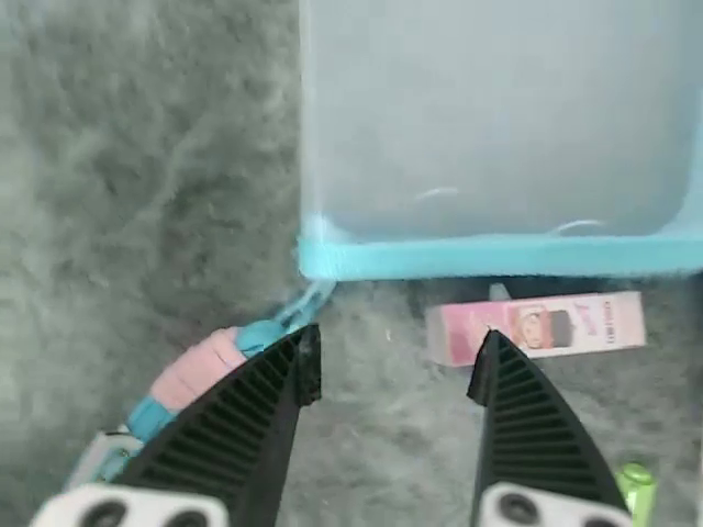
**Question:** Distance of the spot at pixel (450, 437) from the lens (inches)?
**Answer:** ~6.5 in

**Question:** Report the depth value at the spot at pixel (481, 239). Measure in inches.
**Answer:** ~6.0 in

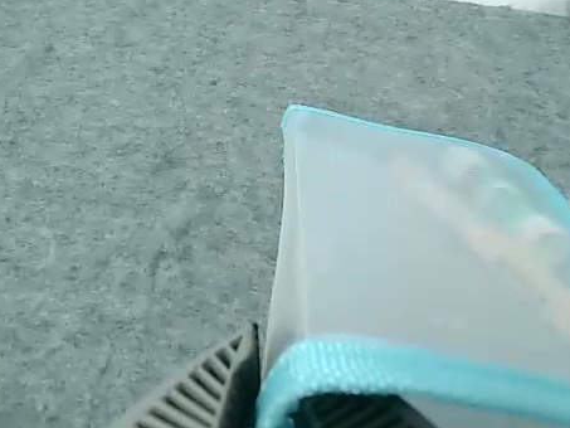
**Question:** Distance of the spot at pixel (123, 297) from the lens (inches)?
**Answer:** ~9.1 in

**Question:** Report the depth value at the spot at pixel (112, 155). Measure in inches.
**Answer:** ~10.8 in

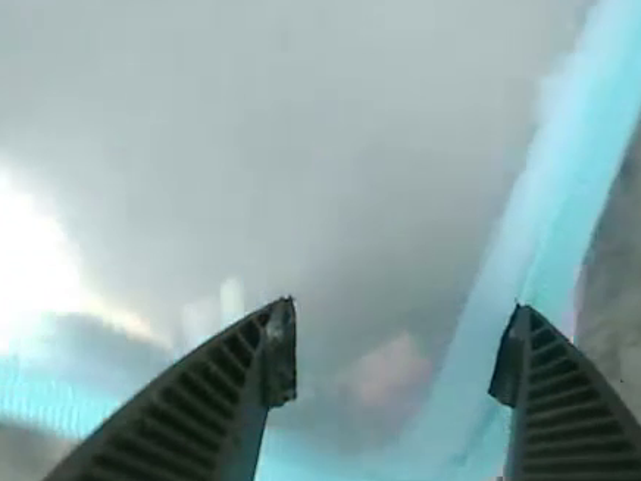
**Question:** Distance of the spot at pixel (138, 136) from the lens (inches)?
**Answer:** ~6.0 in

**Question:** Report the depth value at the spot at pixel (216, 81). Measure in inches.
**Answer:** ~5.9 in

